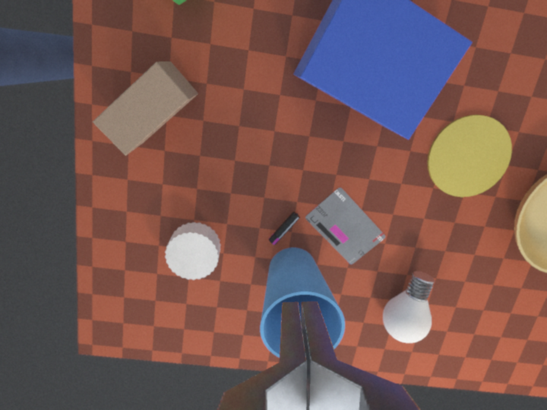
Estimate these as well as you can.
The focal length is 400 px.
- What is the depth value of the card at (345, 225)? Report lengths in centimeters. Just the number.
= 46.4
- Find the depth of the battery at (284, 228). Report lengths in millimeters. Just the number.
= 452
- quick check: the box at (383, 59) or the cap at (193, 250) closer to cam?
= box
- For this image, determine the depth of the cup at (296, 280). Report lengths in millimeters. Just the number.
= 384
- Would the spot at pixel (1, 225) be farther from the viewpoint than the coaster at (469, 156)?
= Yes
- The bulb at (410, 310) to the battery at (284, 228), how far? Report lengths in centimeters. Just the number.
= 17.3
